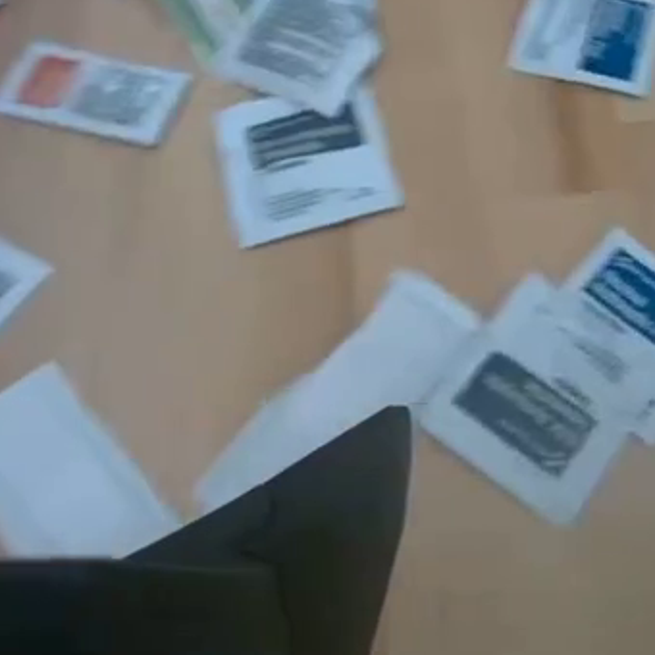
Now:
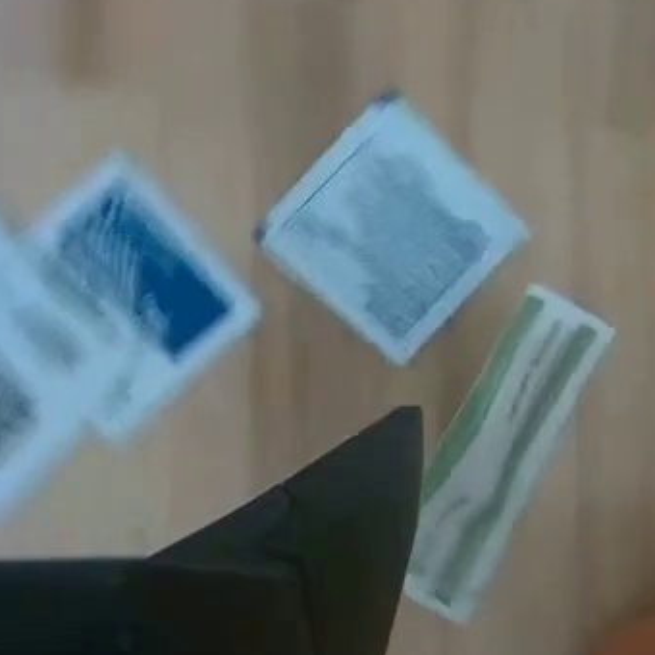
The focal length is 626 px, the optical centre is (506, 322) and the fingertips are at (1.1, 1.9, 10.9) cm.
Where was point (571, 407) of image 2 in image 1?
out of view
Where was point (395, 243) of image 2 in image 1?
out of view
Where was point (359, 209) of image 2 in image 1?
out of view
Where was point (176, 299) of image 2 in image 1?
out of view
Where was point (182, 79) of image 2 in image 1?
[644, 175]
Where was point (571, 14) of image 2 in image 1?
out of view
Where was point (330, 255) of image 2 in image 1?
out of view
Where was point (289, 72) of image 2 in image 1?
out of view
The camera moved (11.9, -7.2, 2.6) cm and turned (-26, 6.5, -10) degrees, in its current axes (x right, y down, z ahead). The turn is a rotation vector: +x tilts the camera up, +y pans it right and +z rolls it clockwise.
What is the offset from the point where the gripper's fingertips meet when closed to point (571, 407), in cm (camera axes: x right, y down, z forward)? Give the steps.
In image 1: out of view, so can't triangulate
Depth ≈ 16.9 cm
Right of the camera = (x - centre x) * depth / focal length = (571 - 506) * 16.9 / 626 = 1.8 cm
Down from the camera = (y - centre y) * depth / focal length = (407 - 322) * 16.9 / 626 = 2.3 cm
From the fingertips = (right, down, depth) - fingertips = (1.8, 2.3, 16.9) - (1.1, 1.9, 10.9) = (0.7, 0.4, 6.0) cm
Between the fingers? no
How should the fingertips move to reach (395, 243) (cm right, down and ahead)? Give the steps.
In image 1: out of view, so can't triangulate
Depth ≈ 15.8 cm
Right of the camera = (x - centre x) * depth / focal length = (395 - 506) * 15.8 / 626 = -2.8 cm
Down from the camera = (y - centre y) * depth / focal length = (243 - 322) * 15.8 / 626 = -2.0 cm
From the fingertips = (right, down, depth) - fingertips = (-2.8, -2.0, 15.8) - (1.1, 1.9, 10.9) = (-3.9, -3.9, 4.9) cm
Between the fingers? no
